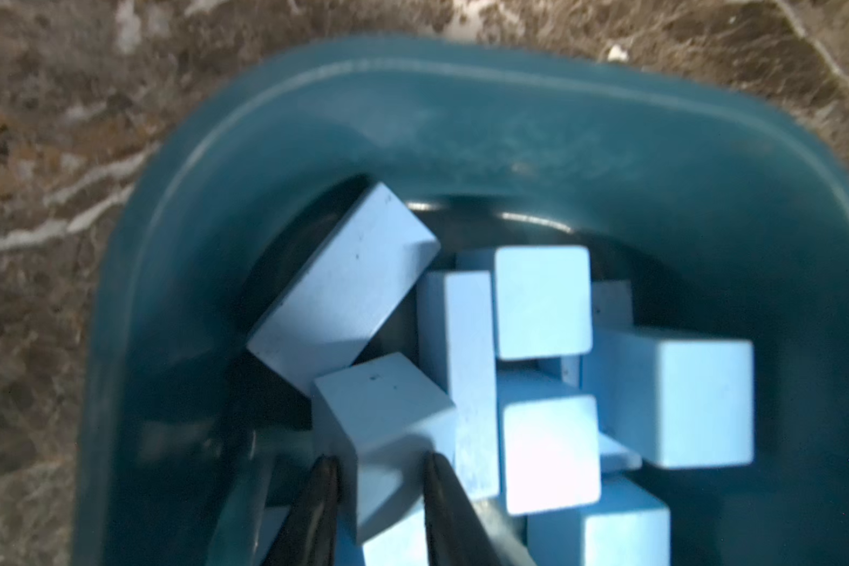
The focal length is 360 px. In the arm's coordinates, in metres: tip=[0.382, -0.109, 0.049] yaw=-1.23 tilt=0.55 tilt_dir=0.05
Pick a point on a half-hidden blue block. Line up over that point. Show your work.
Half-hidden blue block: at (381, 398)
Spot straight below the gripper: (375, 469)
Error right in the picture ~ 0.003 m
Error up in the picture ~ 0.017 m
Picture right, in the arm's axes = (cos(yaw), sin(yaw)) = (cos(-1.23), sin(-1.23)) = (0.334, -0.942)
Picture up, in the arm's axes = (-sin(yaw), cos(yaw)) = (0.942, 0.334)
Move = error right * picture right + error up * picture up = 0.003 * (0.334, -0.942) + 0.017 * (0.942, 0.334) = (0.017, 0.003) m
New position = tip + move = (0.382, -0.109) + (0.017, 0.003) = (0.399, -0.106) m
Length of the move = sqrt(0.017**2 + 0.003**2) = 0.017 m
Lined up already (within 0.02 m)? 0.017 < 0.02, so yes
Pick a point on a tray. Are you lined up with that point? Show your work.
Tray: at (427, 118)
Spot straight below the gripper: (375, 469)
Error right in the picture ~ 0.008 m
Error up in the picture ~ 0.080 m
Picture right, in the arm's axes = (cos(yaw), sin(yaw)) = (cos(-1.23), sin(-1.23)) = (0.334, -0.942)
Picture up, in the arm's axes = (-sin(yaw), cos(yaw)) = (0.942, 0.334)
Move = error right * picture right + error up * picture up = 0.008 * (0.334, -0.942) + 0.080 * (0.942, 0.334) = (0.078, 0.019) m
New position = tip + move = (0.382, -0.109) + (0.078, 0.019) = (0.460, -0.090) m
Length of the move = sqrt(0.078**2 + 0.019**2) = 0.080 m
Lined up (within 0.02 m)? 0.080 >= 0.02, so no
